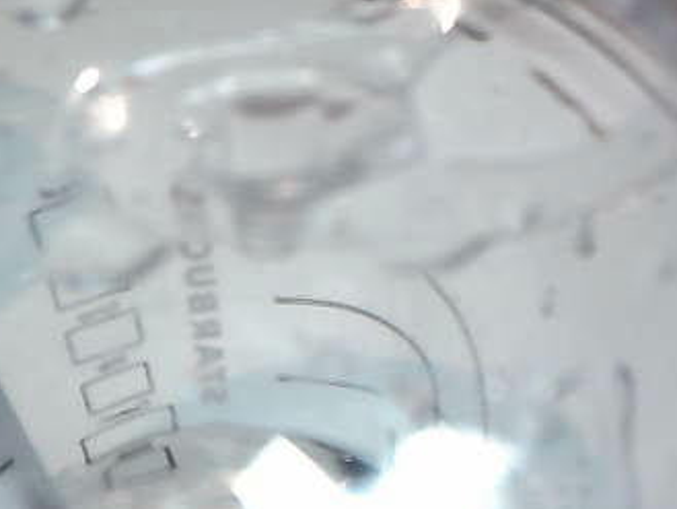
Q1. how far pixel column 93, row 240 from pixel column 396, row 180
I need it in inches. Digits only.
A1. 3.2

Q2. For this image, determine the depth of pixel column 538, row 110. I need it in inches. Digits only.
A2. 10.8

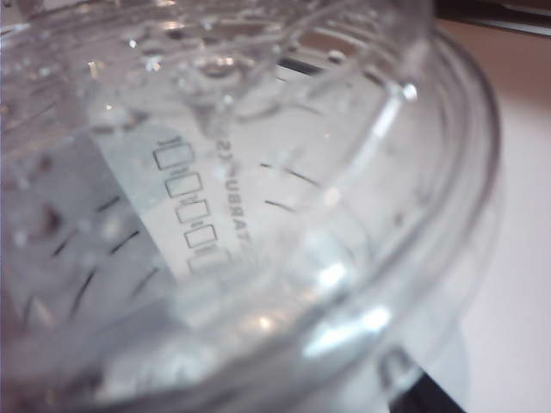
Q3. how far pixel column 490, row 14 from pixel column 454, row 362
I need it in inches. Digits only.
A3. 13.2

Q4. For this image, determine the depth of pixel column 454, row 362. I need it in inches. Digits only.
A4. 5.3

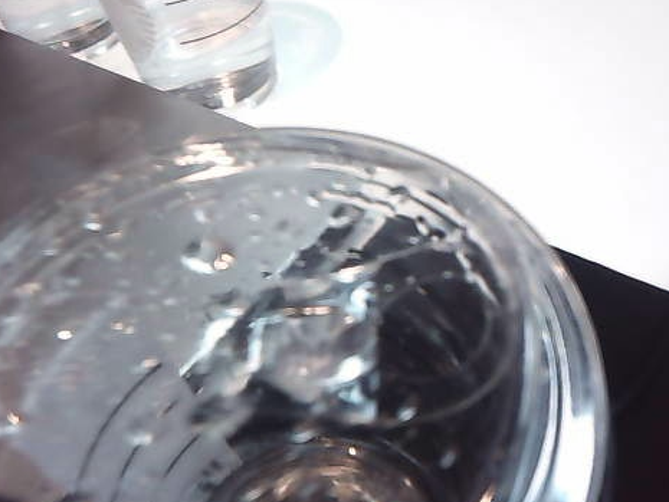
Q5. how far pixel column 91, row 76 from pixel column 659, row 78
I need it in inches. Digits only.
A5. 10.3

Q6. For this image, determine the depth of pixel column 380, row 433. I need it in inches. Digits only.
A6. 7.4

